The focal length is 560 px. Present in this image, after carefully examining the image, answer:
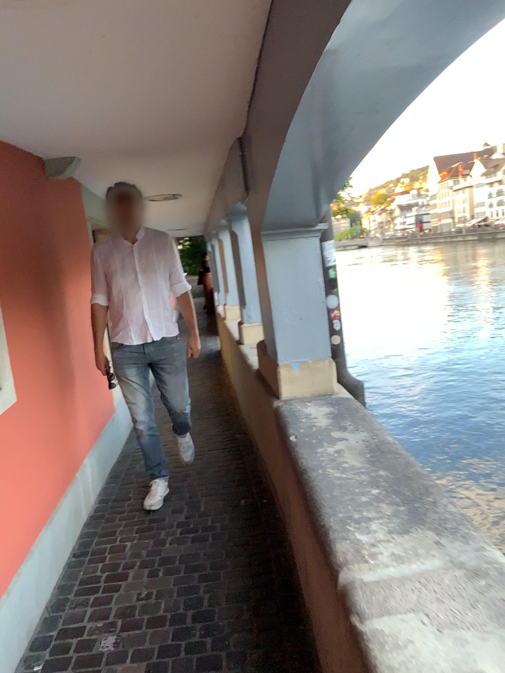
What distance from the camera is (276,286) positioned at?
2.92 metres

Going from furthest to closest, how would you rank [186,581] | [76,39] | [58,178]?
[58,178], [186,581], [76,39]

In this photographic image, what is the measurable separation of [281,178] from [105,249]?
1757 mm

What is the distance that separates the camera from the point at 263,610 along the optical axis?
2.27m

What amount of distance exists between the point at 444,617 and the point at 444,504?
19.7 inches

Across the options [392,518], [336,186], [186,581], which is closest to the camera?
[392,518]

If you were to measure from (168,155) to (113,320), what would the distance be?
1.07 meters

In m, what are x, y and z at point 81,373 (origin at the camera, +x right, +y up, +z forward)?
(-1.09, -0.28, 3.60)

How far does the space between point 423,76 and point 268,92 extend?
62 cm

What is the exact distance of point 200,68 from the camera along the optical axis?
175 cm

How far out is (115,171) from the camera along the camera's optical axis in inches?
140

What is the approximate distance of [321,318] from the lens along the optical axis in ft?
9.63

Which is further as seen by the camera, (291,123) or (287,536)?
(287,536)

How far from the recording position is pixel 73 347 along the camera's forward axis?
3.52 m

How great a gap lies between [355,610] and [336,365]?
1.93 metres

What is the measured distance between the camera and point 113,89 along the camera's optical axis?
1869 millimetres

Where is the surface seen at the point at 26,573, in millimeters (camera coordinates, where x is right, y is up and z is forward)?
(-942, -1022, 2344)

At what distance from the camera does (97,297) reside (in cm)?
356

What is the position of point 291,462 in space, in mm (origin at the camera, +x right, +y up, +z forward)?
(153, -504, 2109)

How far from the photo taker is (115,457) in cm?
422

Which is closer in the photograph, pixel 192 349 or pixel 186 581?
pixel 186 581

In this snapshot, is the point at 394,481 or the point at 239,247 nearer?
the point at 394,481

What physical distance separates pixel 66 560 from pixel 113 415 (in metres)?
1.81
